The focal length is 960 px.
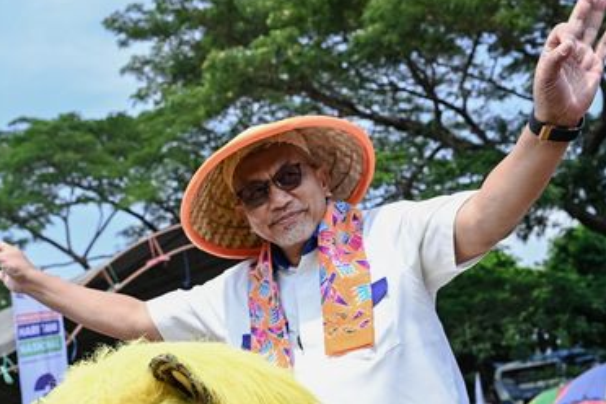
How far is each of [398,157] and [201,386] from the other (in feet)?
58.8

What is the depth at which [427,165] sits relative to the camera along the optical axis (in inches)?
768

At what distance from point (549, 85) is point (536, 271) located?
23.3 metres

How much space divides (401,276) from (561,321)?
22099 mm

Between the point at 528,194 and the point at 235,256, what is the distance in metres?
1.16

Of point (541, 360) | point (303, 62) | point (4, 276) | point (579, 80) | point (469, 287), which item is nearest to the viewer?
point (579, 80)

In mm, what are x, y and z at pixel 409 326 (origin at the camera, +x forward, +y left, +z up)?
(2424, -269, -315)

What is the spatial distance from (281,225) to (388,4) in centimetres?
1443

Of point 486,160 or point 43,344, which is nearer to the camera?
point 43,344

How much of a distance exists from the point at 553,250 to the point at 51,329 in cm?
2559

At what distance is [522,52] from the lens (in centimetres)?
1809

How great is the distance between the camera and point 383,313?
7.92ft

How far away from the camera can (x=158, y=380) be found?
1.84 meters

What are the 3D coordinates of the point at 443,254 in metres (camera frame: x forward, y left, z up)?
(2.45, -0.36, -0.14)

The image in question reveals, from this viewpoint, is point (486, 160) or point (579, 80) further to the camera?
point (486, 160)

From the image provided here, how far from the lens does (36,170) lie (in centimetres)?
2230

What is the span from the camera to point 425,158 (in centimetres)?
2005

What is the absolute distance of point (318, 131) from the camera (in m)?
2.80

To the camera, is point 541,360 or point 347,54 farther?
point 541,360

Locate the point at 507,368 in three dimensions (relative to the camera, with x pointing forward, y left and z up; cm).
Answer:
(2625, -557, -456)

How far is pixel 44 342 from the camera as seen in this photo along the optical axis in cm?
716

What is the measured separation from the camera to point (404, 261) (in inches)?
98.0

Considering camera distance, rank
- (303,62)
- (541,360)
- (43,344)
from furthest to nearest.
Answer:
(541,360) > (303,62) > (43,344)
